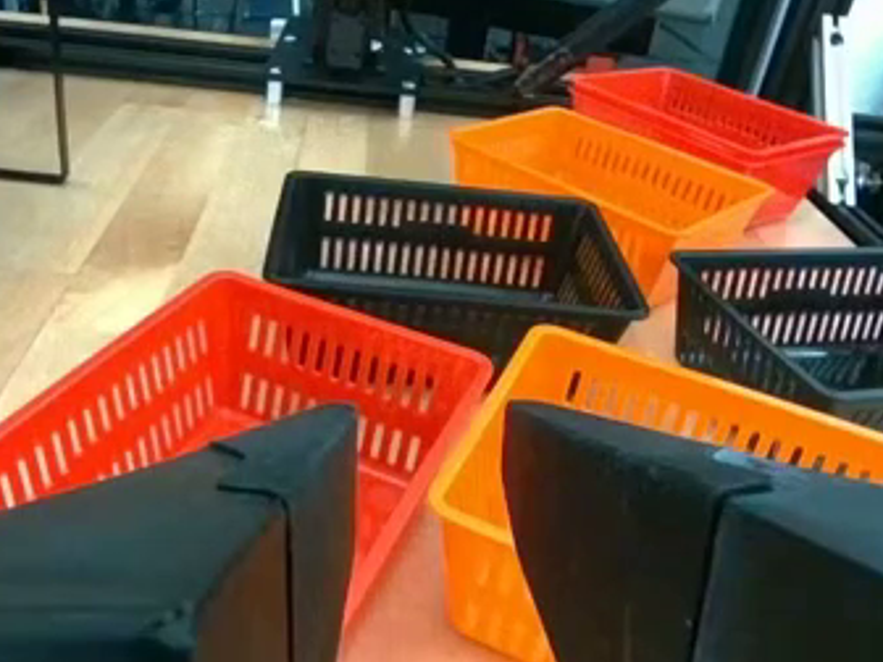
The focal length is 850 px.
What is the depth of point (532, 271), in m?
0.43
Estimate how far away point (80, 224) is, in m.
0.50
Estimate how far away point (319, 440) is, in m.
0.09
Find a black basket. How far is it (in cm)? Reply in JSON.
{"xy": [865, 332], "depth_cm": 45.3}
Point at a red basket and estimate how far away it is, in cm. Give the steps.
Pixel: (634, 109)
Edge pixels: (635, 72), (811, 187)
Apparent span = sqrt((811 - 635)^2 + (187 - 72)^2) = 210 px
Real span ≈ 14.7 cm
Distance = focal length * real span / apparent span = 850 * 14.7 / 210 = 59.5 cm
